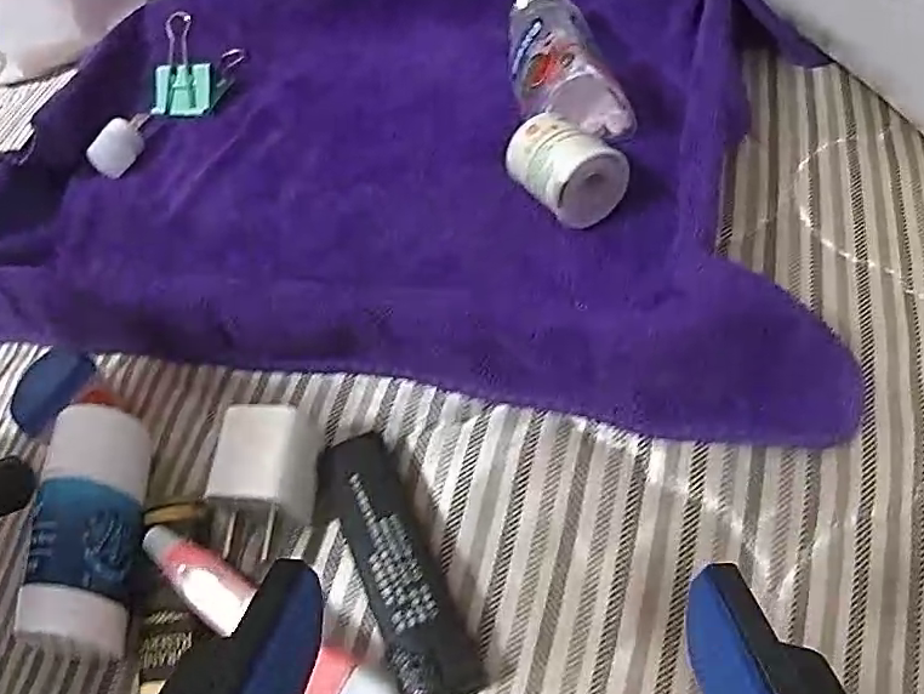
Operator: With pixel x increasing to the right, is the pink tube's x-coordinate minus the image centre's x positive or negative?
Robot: Negative.
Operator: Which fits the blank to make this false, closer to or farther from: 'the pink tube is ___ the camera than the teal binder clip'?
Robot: Farther from.
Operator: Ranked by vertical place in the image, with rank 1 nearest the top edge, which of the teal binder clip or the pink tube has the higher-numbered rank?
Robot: The pink tube.
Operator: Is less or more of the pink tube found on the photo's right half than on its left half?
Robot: Less.
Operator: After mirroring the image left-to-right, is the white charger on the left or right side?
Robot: Right.
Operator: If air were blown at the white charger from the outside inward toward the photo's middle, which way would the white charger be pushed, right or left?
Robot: Right.
